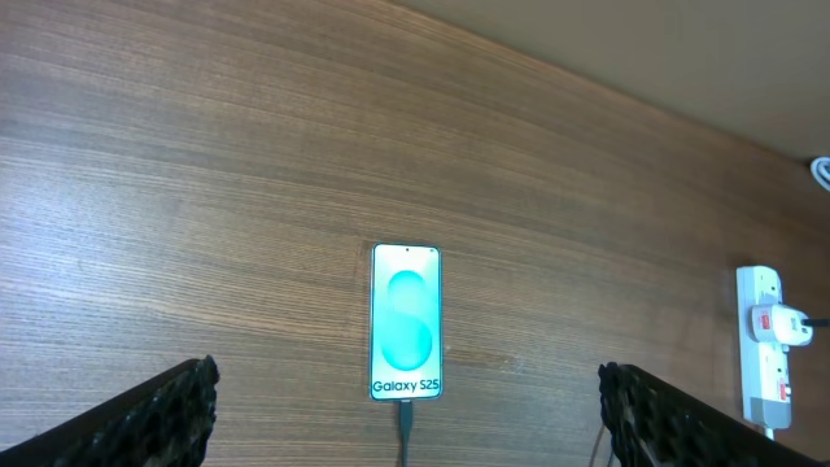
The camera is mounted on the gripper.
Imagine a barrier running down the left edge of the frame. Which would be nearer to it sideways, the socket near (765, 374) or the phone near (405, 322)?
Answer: the phone
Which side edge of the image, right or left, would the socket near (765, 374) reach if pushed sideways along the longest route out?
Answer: left
